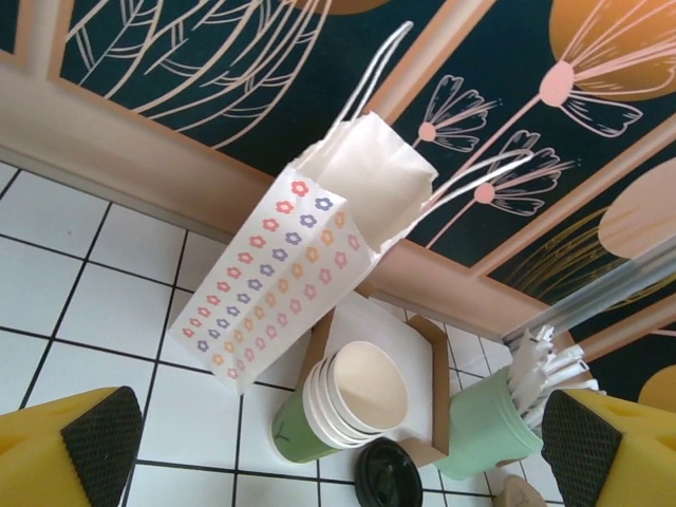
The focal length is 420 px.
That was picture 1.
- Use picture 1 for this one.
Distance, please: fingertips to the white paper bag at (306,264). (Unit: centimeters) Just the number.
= 27.5
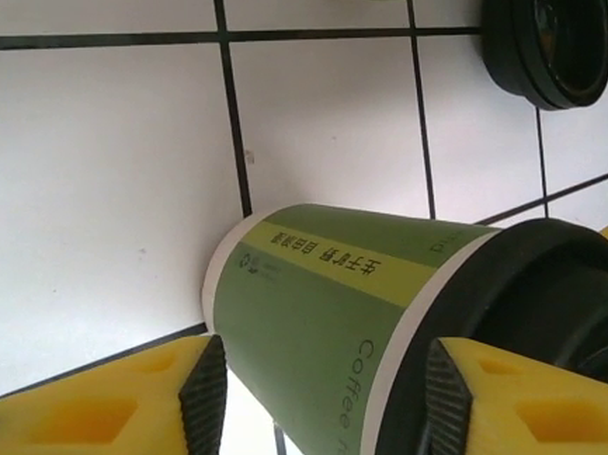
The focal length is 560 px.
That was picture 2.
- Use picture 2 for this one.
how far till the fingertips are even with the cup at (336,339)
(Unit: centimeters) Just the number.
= 2.3
